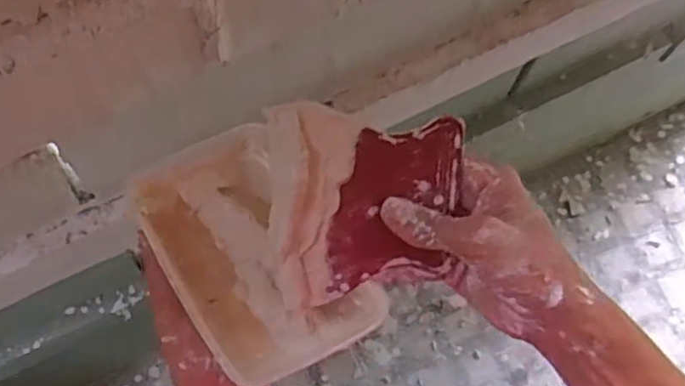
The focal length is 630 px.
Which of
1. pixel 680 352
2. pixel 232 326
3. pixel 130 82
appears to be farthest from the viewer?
pixel 680 352

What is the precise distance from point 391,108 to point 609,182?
1000 mm

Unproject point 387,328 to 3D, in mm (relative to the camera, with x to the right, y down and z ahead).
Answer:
(95, 303, 1403)

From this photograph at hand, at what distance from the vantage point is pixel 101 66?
428 mm

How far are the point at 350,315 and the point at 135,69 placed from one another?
0.23 m

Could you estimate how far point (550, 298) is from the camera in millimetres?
348

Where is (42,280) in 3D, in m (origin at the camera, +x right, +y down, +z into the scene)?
(-0.340, 0.099, 0.671)

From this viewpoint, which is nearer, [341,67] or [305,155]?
[305,155]

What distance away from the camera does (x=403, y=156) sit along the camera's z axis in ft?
1.21

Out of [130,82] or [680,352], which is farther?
[680,352]

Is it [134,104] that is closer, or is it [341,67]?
[134,104]

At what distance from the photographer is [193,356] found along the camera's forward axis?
1.258ft

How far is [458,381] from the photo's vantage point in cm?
139.0

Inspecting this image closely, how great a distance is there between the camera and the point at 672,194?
1.54 metres

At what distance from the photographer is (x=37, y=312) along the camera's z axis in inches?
33.53

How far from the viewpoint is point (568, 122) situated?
1505 millimetres

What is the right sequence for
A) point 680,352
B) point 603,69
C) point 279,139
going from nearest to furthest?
point 279,139
point 603,69
point 680,352

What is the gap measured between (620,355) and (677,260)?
1287 mm

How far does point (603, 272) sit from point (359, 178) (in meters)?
1.29

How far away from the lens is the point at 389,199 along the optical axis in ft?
1.23

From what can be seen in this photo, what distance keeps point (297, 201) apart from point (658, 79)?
131.2 centimetres

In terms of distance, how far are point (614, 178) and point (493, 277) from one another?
1332mm

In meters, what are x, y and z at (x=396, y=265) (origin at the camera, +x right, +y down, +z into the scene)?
(0.031, 0.045, 0.390)
